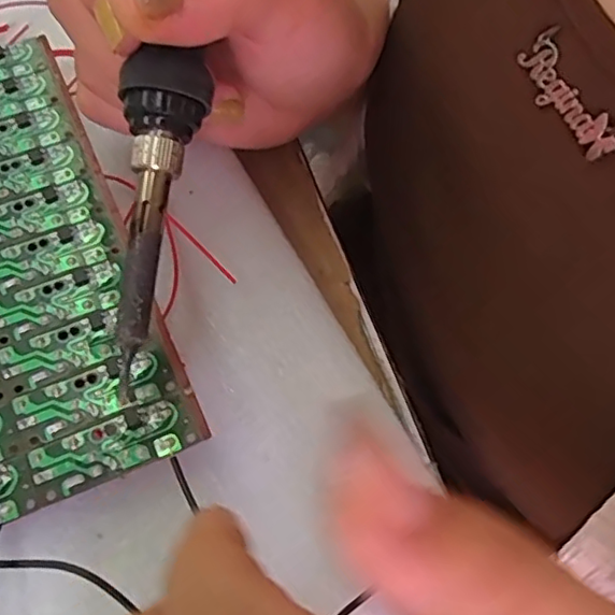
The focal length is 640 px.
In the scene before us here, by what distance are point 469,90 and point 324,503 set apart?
0.14m

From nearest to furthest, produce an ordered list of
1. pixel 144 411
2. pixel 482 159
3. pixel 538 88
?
pixel 144 411 → pixel 538 88 → pixel 482 159

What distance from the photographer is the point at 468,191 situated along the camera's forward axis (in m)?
0.23

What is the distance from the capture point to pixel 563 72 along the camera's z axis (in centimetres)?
19.5

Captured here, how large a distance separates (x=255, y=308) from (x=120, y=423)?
61mm

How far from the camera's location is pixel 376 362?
218 mm

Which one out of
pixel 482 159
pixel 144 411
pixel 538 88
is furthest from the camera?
pixel 482 159

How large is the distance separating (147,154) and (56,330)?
0.200ft

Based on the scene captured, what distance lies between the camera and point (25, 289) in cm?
18.3

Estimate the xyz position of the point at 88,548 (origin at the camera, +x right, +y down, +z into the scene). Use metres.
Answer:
(-0.060, 0.066, 0.169)

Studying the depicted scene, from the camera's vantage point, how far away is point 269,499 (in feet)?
0.60

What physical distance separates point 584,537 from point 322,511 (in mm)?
80

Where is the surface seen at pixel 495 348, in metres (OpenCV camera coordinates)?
(0.063, 0.014, 0.227)

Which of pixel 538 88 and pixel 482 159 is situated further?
pixel 482 159

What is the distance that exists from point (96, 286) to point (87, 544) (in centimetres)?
7.4

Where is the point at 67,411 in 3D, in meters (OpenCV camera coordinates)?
(-0.066, 0.029, 0.169)

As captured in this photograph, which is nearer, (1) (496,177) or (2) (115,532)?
(2) (115,532)

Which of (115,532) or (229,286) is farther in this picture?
(229,286)

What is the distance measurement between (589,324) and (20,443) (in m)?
0.16

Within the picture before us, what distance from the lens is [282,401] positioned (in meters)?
0.20

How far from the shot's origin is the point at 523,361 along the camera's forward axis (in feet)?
0.70

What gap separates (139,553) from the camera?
17.0 cm

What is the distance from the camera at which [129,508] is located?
176 millimetres
